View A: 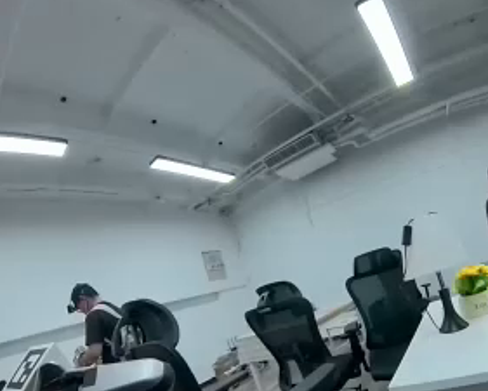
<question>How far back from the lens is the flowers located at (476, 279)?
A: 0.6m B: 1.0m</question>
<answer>A</answer>
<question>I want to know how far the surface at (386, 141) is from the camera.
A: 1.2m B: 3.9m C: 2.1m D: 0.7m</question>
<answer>B</answer>
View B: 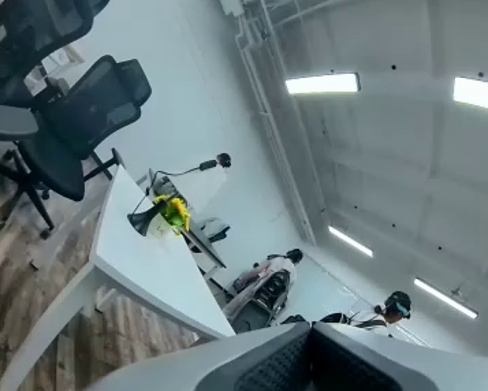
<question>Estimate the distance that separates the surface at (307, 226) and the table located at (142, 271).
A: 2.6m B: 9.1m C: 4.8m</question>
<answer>C</answer>
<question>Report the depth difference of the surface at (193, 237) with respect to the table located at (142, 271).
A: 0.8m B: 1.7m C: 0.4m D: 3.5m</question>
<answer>B</answer>
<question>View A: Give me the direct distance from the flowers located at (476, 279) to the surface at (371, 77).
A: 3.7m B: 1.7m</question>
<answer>A</answer>
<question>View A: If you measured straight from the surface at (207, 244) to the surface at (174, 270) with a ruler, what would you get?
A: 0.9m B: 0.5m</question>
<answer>A</answer>
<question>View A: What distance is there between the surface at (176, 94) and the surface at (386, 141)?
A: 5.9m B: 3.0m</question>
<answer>B</answer>
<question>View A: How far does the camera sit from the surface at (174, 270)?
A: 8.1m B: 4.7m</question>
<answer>B</answer>
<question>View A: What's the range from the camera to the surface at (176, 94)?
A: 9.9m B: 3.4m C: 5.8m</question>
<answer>B</answer>
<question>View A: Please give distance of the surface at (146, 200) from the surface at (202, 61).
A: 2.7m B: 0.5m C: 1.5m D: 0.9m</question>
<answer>A</answer>
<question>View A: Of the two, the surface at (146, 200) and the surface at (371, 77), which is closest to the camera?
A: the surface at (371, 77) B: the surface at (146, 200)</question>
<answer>A</answer>
